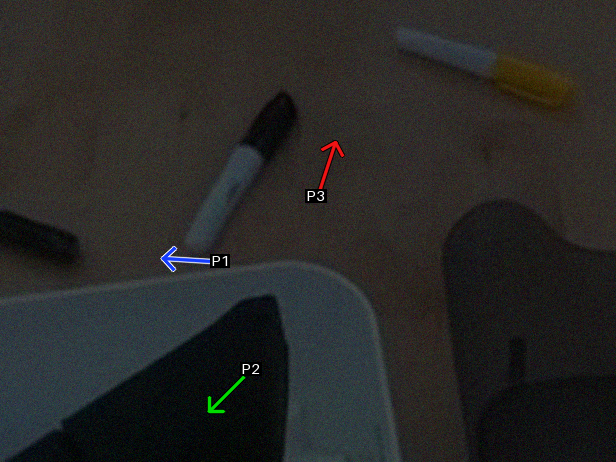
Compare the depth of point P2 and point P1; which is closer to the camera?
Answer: point P2
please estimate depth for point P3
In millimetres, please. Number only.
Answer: 412
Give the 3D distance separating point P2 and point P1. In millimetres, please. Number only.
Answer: 301
